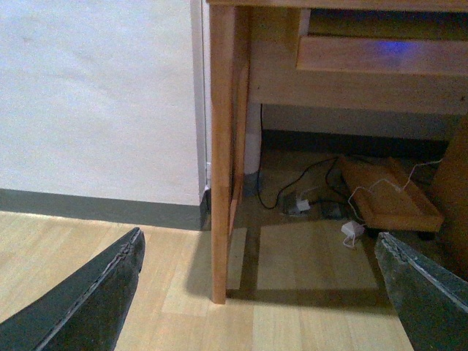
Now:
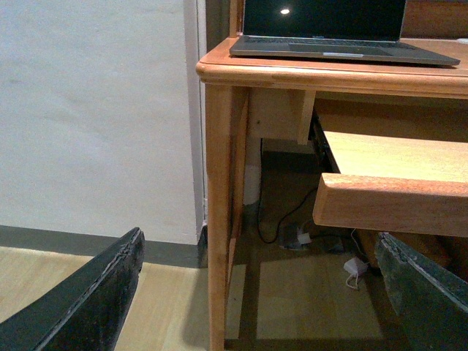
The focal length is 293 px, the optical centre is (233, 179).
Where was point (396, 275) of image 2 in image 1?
on the gripper
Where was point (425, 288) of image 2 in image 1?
on the gripper
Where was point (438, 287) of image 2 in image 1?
on the gripper
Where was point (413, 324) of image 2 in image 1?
on the gripper
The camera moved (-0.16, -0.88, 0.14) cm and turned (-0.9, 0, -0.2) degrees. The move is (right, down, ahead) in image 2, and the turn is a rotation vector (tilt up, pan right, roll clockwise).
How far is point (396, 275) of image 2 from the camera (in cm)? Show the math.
Same point in image 1: it moves with the camera, so can't triangulate
Estimated depth: about 8.9 cm
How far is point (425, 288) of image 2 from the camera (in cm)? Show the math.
Same point in image 1: it moves with the camera, so can't triangulate
Estimated depth: about 7.8 cm
